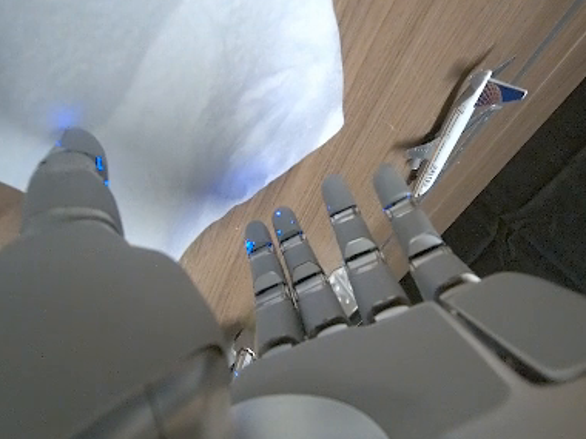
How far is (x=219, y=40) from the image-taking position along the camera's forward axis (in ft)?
0.47

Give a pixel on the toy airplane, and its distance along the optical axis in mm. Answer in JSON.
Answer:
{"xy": [464, 114], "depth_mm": 298}

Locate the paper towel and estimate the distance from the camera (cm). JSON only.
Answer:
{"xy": [141, 71], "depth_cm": 13.4}

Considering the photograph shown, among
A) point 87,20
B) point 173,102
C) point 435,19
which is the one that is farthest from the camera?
point 435,19

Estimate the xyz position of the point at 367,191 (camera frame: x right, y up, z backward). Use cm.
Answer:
(7.2, 2.4, -33.8)

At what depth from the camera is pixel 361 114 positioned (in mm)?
245

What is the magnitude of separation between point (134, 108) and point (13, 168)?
0.05 metres

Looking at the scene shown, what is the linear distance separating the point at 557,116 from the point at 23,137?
0.67m

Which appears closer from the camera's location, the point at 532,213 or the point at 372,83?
the point at 372,83

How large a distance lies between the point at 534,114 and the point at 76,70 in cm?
56.7

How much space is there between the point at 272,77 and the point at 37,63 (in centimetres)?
9.4

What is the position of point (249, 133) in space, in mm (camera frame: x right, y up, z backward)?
(-24, 42, -187)

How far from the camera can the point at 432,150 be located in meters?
0.33

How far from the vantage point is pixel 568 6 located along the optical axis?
12.87 inches

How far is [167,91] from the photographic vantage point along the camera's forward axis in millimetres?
144

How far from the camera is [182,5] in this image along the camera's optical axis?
0.13m

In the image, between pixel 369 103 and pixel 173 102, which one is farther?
pixel 369 103

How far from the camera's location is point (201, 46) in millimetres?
141

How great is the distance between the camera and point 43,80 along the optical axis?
11.7cm
